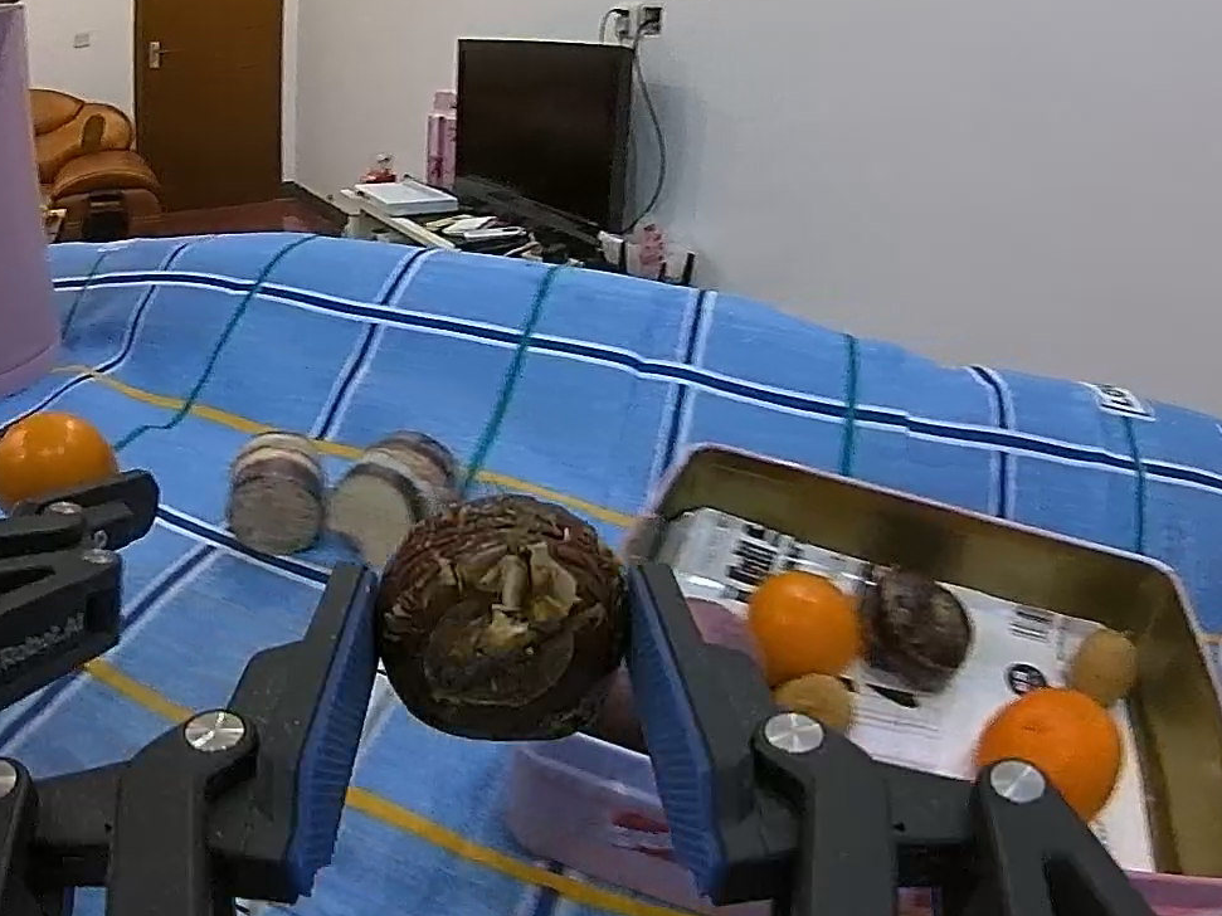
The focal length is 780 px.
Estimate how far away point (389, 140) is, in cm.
314.2
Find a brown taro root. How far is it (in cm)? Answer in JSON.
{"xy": [504, 599], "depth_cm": 10.4}
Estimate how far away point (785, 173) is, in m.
1.474
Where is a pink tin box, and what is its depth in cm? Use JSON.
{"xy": [582, 804], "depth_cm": 15.4}
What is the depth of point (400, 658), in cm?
10.6
